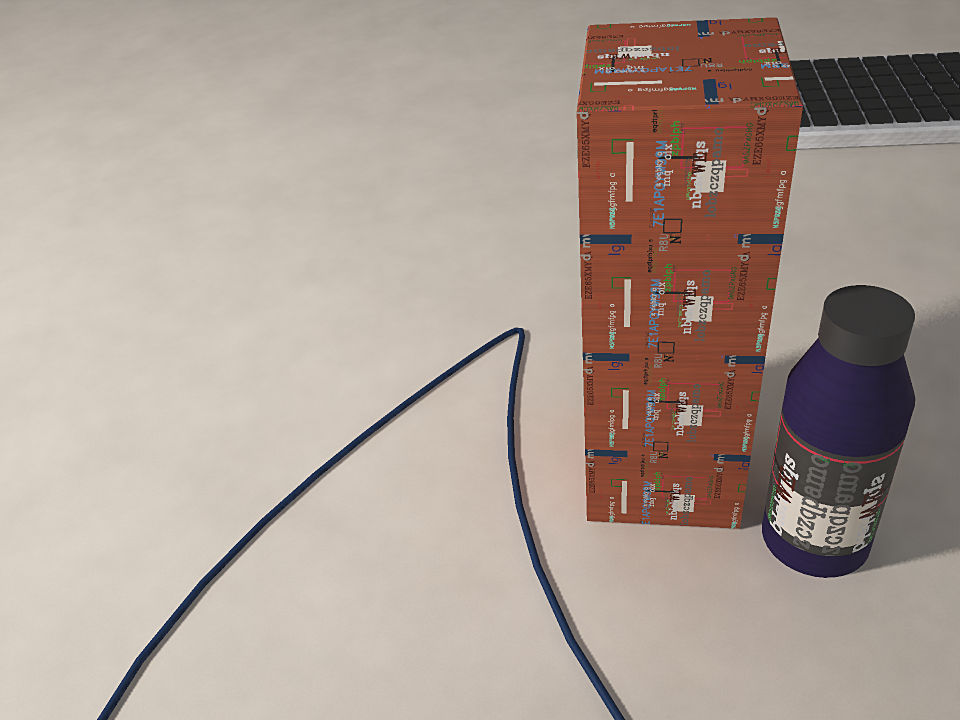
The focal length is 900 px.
what is distance of the bottle @ column 841, row 434 to the camera
Report lengths in cm. Approximately 32.6 centimeters
What depth does the camera see point column 339, row 718 at (cm)? Approximately 35.2 centimeters
Is the gap between the camera and the box @ column 679, row 259 smaller than 20 centimeters? No
What's the depth to point column 930, row 360 (cm)? Approximately 47.4 centimeters
What distance separates point column 913, row 363 from the camera (cm)? Approximately 47.3 centimeters
Say whether point column 8, row 554 sits closer to the lens than point column 276, row 207 does. Yes
